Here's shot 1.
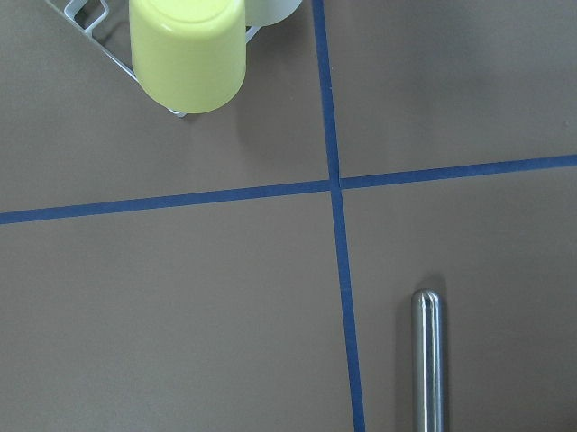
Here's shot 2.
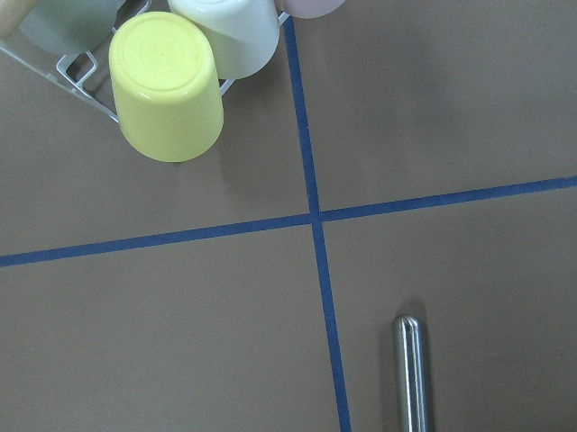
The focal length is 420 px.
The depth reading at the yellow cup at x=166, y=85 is 23.4 centimetres.
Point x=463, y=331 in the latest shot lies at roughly 38.3 centimetres from the camera.
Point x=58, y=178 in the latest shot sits 38.9 centimetres from the camera.
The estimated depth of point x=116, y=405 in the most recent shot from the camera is 38.6 centimetres.
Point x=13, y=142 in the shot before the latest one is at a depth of 36.6 centimetres.
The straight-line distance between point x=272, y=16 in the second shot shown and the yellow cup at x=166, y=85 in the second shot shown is 9.6 centimetres.
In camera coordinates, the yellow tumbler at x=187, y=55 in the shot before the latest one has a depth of 22.4 centimetres.
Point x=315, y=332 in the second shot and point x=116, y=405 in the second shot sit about 19.5 centimetres from each other.
